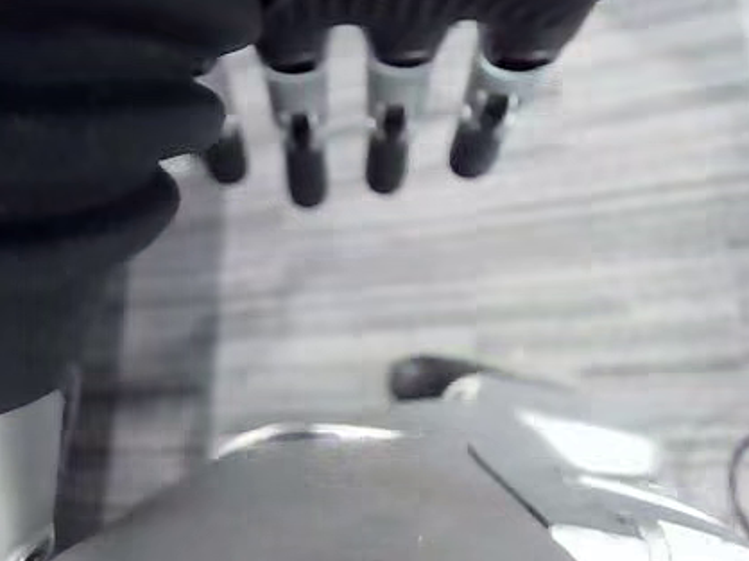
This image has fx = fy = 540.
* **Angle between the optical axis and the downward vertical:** 20°
